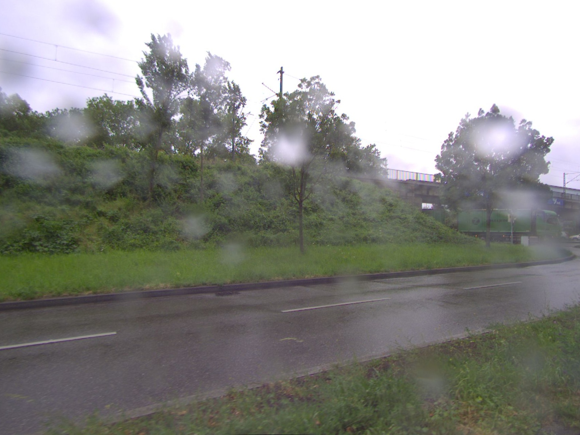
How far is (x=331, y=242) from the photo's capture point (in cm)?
1962

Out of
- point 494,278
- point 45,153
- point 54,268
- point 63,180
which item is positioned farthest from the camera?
point 45,153

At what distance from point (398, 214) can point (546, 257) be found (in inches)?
400

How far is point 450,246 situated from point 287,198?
1024 centimetres

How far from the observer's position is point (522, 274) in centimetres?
1263

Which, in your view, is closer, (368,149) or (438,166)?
(438,166)

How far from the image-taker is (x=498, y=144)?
2135 centimetres

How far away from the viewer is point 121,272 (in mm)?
8908

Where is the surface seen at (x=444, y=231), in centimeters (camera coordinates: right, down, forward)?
(1148, 103, 2704)

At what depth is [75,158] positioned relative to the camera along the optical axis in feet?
61.7

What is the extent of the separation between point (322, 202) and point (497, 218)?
86.5 feet

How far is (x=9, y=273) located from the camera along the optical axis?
908 cm

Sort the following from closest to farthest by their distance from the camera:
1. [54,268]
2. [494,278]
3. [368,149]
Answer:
[54,268] → [494,278] → [368,149]

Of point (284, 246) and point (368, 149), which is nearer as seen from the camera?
point (284, 246)

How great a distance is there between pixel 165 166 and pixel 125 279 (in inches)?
586

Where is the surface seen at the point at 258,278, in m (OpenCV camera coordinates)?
(-0.91, 1.70, 10.26)

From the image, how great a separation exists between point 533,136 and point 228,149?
124ft

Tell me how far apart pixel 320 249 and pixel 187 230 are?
6.51 meters

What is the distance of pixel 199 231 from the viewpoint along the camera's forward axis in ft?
54.9

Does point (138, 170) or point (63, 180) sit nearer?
point (63, 180)

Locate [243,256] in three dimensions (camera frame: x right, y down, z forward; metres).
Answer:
(-1.85, 1.48, 13.85)

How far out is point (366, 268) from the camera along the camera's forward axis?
12.8 metres

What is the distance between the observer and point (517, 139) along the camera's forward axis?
21513 millimetres
